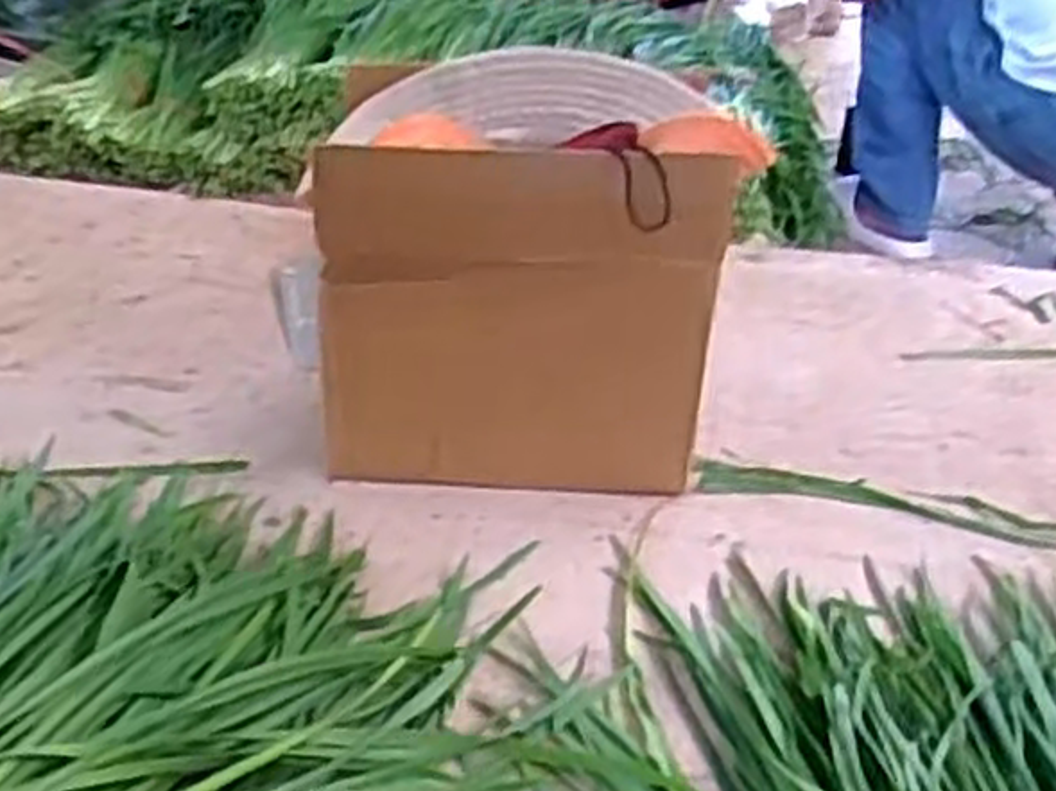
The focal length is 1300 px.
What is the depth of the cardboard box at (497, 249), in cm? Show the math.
Edges: (586, 51), (586, 492)
Physical size: about 27.1 cm
Apparent size = 492 - 51 = 441 px
Depth = focal length * physical size / apparent size = 1300 * 27.1 / 441 = 79.9 cm
